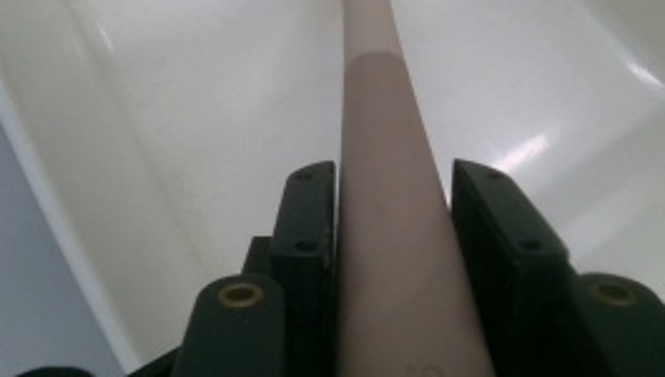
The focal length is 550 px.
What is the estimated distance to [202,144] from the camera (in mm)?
191

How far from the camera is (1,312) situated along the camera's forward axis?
16.7cm

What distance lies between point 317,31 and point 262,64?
0.084ft

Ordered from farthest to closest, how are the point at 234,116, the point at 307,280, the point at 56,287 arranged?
1. the point at 234,116
2. the point at 56,287
3. the point at 307,280

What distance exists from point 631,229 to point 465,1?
10.8 cm

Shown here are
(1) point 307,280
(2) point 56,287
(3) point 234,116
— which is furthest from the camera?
(3) point 234,116

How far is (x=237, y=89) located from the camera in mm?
200

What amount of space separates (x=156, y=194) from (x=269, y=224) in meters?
0.040

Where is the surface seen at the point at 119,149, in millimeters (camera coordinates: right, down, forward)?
(-73, -13, 187)

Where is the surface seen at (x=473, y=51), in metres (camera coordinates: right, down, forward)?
(0.055, -0.053, 0.209)

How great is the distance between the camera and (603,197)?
18.8cm

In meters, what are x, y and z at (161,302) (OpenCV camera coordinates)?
(-0.053, 0.036, 0.171)

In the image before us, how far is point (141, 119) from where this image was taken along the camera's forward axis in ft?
0.636

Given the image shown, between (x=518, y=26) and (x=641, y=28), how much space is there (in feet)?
0.152

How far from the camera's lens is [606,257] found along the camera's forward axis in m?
0.180

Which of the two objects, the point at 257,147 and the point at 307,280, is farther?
the point at 257,147

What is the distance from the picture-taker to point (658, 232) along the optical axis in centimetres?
18.4

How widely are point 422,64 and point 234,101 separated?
0.237 feet

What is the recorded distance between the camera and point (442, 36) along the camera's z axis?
212 millimetres

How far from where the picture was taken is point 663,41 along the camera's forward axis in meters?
0.201

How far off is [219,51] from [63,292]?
100 millimetres

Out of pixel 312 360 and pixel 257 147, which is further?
pixel 257 147

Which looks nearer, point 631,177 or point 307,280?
point 307,280
